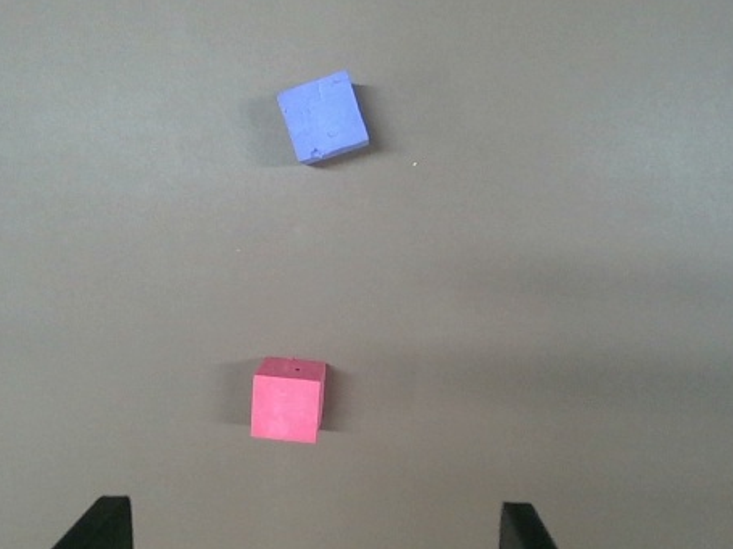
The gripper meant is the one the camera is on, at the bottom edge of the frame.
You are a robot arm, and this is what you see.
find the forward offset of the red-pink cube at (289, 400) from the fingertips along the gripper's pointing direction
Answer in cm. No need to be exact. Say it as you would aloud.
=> Thirty-eight centimetres.
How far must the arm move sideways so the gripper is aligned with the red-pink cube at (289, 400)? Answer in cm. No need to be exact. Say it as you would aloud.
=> Left: five centimetres.
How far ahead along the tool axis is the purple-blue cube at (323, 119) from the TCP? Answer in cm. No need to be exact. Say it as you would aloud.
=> Thirty-six centimetres.
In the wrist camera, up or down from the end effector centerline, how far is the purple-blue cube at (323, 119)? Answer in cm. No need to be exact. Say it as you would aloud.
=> Up: eighteen centimetres.
